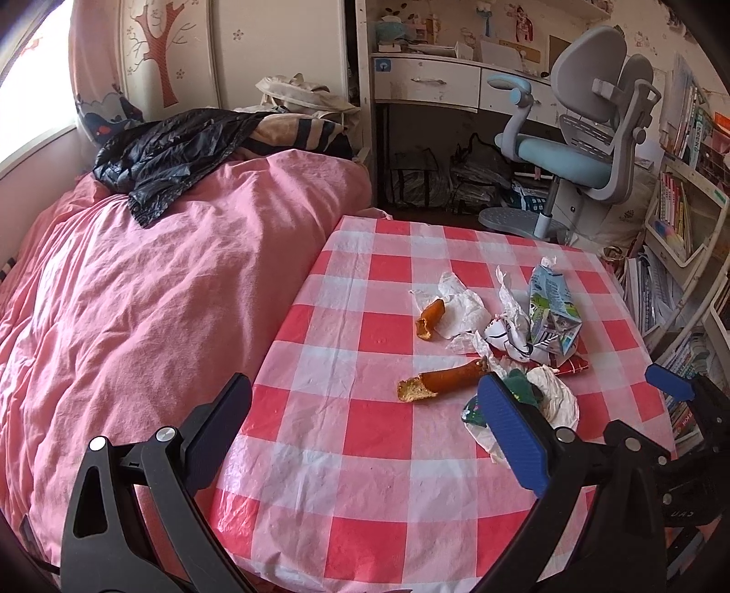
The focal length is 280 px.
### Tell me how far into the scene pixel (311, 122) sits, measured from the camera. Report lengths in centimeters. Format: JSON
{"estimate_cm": 59.2}

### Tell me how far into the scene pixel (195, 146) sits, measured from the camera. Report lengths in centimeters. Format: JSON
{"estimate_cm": 52.0}

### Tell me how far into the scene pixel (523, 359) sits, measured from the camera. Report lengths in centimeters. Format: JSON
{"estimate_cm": 24.1}

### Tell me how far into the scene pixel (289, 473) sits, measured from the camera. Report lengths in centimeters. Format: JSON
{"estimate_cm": 18.6}

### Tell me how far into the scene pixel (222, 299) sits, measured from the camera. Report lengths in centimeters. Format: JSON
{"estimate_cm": 28.4}

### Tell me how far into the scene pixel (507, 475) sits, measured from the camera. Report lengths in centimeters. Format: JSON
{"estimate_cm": 17.7}

